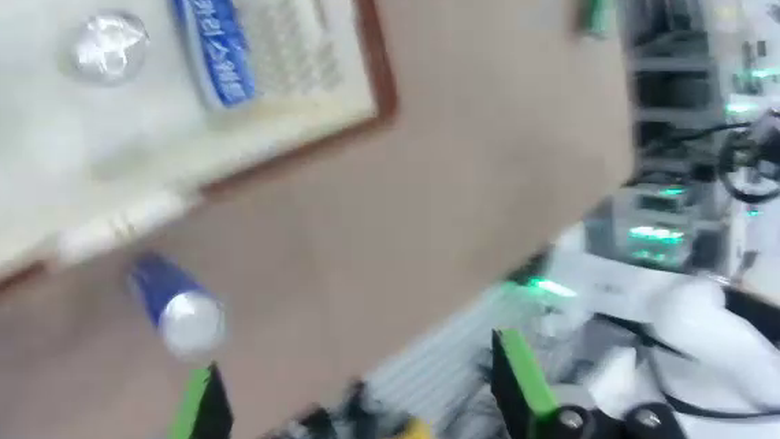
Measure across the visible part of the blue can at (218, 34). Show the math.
True size ≈ 5.2 cm
Edges: (185, 46), (243, 27)
Size in pixels = √((243 - 185)² + (46 - 27)²) = 61 px
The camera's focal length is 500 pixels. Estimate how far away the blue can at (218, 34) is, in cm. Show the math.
Distance = focal length · true size / size in pixels = 500 · 5.2 / 61 = 42.6 cm
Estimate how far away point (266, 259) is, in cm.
52.5
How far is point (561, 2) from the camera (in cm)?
73.3
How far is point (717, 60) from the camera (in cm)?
171.3
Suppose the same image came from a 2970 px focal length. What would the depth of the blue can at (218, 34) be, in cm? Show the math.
Distance = focal length · true size / size in pixels = 2970 · 5.2 / 61 = 253.2 cm
